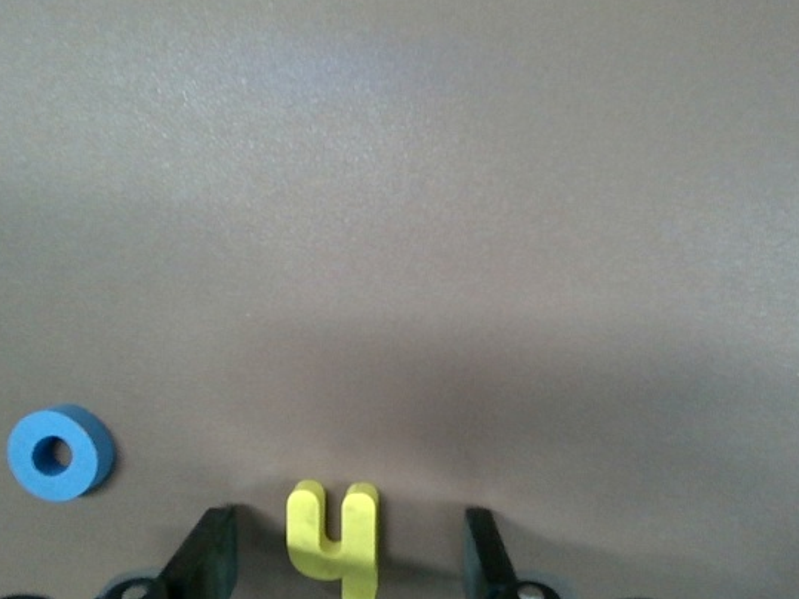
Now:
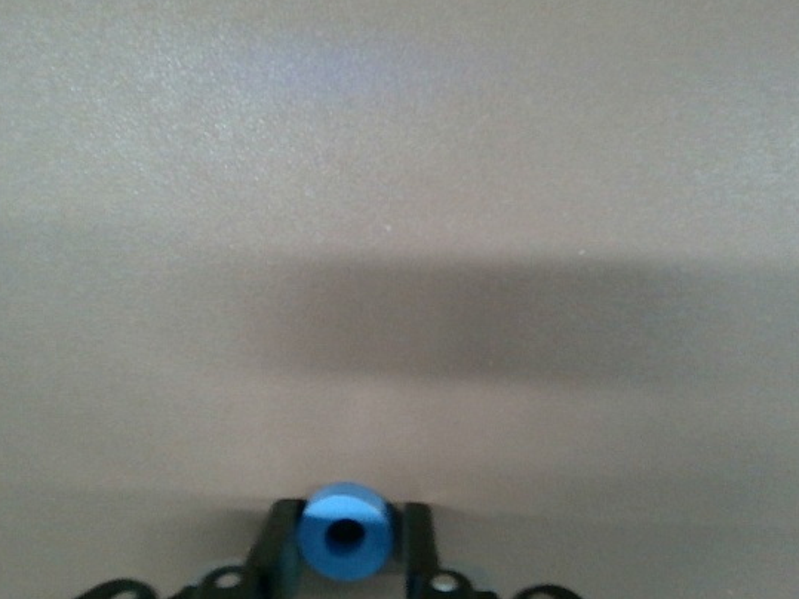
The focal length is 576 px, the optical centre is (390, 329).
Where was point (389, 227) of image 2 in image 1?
[168, 163]
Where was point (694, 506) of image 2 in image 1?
[434, 502]
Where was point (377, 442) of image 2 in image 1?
[130, 373]
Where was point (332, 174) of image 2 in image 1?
[124, 103]
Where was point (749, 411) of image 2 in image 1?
[499, 412]
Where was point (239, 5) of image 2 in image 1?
out of view
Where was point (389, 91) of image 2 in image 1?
[186, 33]
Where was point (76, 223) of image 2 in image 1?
out of view
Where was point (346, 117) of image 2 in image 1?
[143, 52]
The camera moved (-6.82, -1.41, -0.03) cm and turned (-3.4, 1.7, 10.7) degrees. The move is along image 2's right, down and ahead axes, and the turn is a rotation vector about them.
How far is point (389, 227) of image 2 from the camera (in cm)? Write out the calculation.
Same point in image 1: (168, 163)
Lens distortion: small
Without the rotation = (168, 163) rotated by (3.4, -1.7, -10.7) degrees = (113, 171)
Shift in x = 113 - 389 = -276 px
Pixels from centre = 113 - 390 = -277 px
Depth = (focal length * move right - pixels from centre * move ahead) / shift = (576 * (-6.82) - (-277) * (-0.03)) / (-276) = (-3928.32 - 8.31) / (-276) = -3936.63 / (-276) = 14.3 cm
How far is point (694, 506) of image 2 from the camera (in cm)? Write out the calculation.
Same point in image 1: (434, 502)
Lens distortion: small
Without the rotation = (434, 502) rotated by (3.4, -1.7, -10.7) degrees = (444, 456)
Shift in x = 444 - 694 = -250 px
Pixels from centre = 444 - 390 = 54 px
Depth = (focal length * move right - pixels from centre * move ahead) / shift = (576 * (-6.82) - 54 * (-0.03)) / (-250) = (-3928.32 - (-1.62)) / (-250) = -3926.7 / (-250) = 15.7 cm
